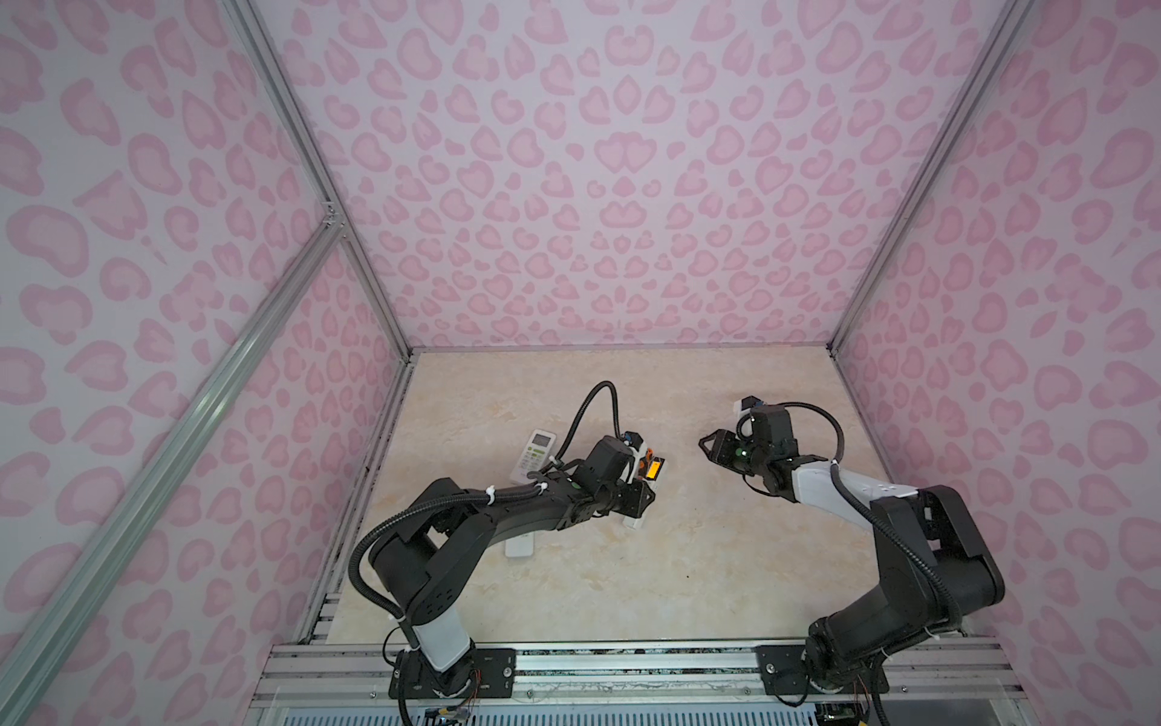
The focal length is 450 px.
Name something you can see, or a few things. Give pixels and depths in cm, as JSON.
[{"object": "aluminium base rail", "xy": [969, 670], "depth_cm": 76.4}, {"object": "right rear aluminium frame post", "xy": [999, 40], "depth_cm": 72.7}, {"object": "diagonal aluminium frame bar", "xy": [146, 487], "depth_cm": 53.5}, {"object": "aluminium corner frame post", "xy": [254, 38], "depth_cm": 70.4}]
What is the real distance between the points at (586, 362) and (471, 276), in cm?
35.8
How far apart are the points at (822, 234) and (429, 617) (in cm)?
105.2
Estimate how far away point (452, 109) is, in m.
0.823
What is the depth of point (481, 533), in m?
0.466
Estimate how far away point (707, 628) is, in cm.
80.3
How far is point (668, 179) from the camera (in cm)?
92.8
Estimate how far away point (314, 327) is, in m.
0.900
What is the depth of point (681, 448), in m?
1.030
